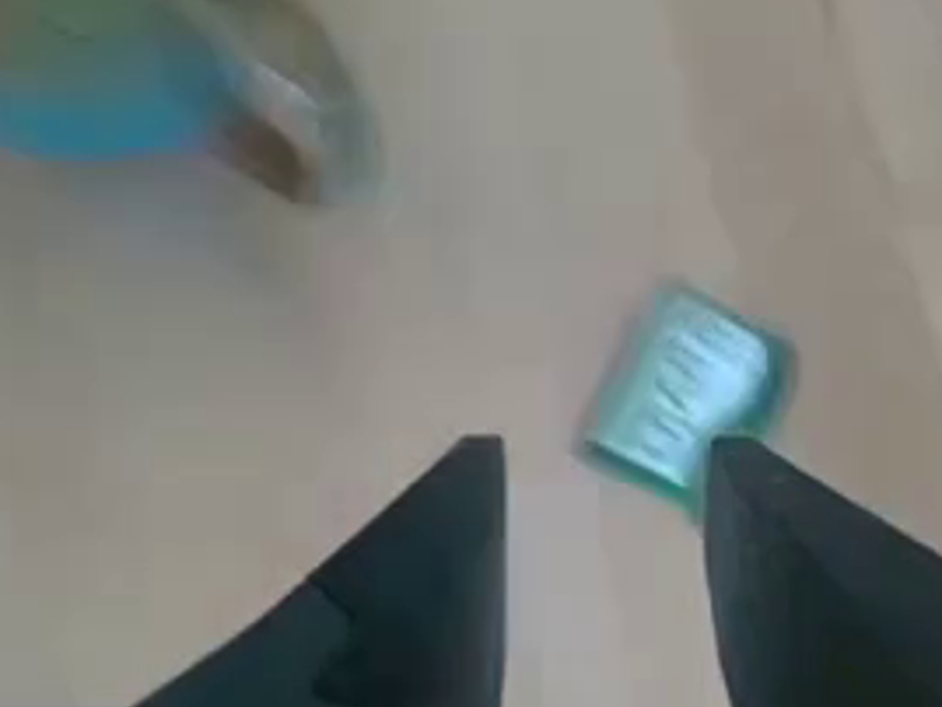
### Would sliding the green packet at column 702, row 376 rightward in the image start closing the horizontal gap to the mug?
No.

### Would the mug survive a crop that discards the left half of the image?
No.

### If the camera were level and pointing due south, would the green packet at column 702, row 376 be toward the west or east?
West.

